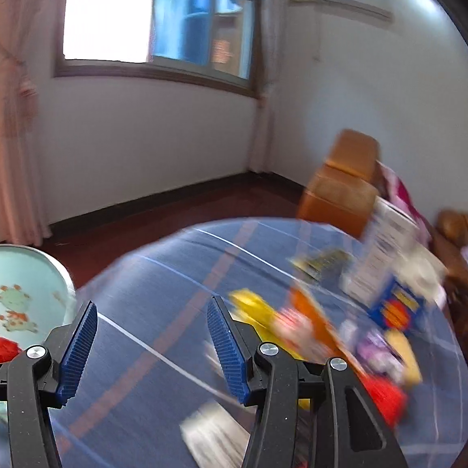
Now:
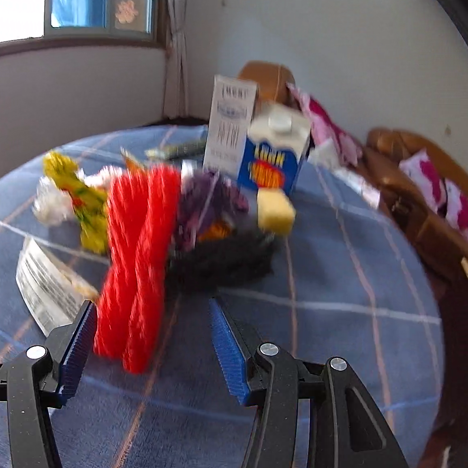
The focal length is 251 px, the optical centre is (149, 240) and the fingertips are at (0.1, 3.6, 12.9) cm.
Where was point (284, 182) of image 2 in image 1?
[408, 324]
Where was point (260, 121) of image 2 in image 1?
[408, 263]
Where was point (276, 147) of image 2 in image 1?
[415, 293]
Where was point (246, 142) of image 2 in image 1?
[391, 280]
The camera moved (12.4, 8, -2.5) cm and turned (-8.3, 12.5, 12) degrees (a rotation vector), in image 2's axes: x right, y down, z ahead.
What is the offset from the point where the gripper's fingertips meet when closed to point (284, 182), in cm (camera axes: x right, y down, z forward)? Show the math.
Same point in image 1: (408, 324)
Lens distortion: too large to triangulate
Estimated depth ≈ 26.2 cm
Right of the camera ≈ 16.2 cm
Down from the camera ≈ -7.0 cm
Offset = (right, down, depth) - fingertips = (16.2, -7.0, 26.2) - (0.1, 3.6, 12.9) = (16.1, -10.6, 13.3) cm
Between the fingers? no
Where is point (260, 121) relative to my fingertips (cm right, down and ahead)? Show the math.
Same point in image 1: (408, 263)
Lens distortion: too large to triangulate
Estimated depth ≈ 25.2 cm
Right of the camera ≈ 13.2 cm
Down from the camera ≈ -14.2 cm
Offset = (right, down, depth) - fingertips = (13.2, -14.2, 25.2) - (0.1, 3.6, 12.9) = (13.1, -17.8, 12.3) cm
Between the fingers? no
